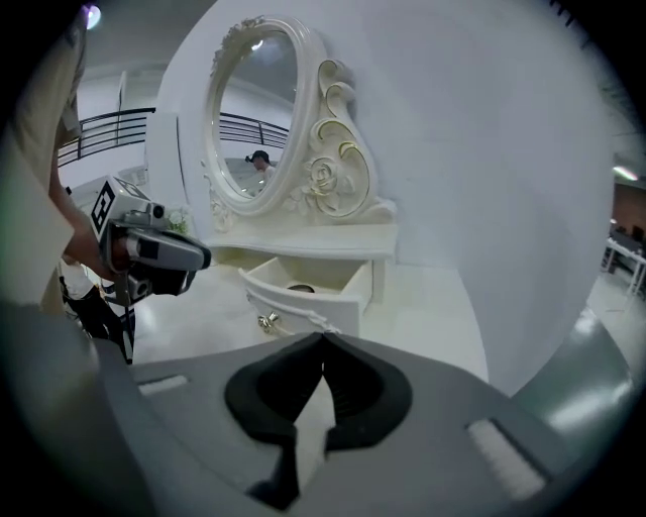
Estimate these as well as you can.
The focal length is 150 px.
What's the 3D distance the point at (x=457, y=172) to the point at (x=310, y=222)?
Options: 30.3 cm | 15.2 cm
30.3 cm
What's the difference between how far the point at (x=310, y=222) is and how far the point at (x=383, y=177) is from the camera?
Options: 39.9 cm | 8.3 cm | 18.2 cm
8.3 cm
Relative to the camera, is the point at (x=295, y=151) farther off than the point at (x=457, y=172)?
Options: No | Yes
Yes
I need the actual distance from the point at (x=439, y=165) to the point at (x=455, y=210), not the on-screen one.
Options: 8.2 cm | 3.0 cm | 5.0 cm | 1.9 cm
8.2 cm
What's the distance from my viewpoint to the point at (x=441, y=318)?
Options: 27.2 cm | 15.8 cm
15.8 cm
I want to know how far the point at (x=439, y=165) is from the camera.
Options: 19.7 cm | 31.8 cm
19.7 cm
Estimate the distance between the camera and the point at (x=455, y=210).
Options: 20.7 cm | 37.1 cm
20.7 cm
